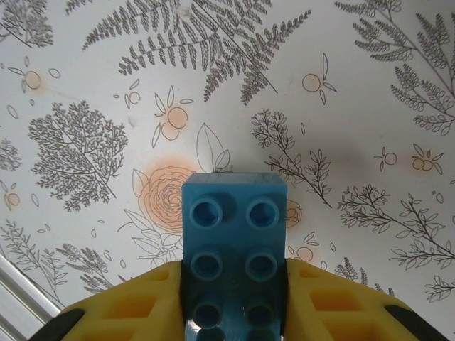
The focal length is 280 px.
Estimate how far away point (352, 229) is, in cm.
14.1
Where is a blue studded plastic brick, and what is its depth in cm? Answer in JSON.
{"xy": [234, 276], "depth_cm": 8.6}
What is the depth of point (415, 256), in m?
0.14
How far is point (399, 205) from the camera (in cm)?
13.5
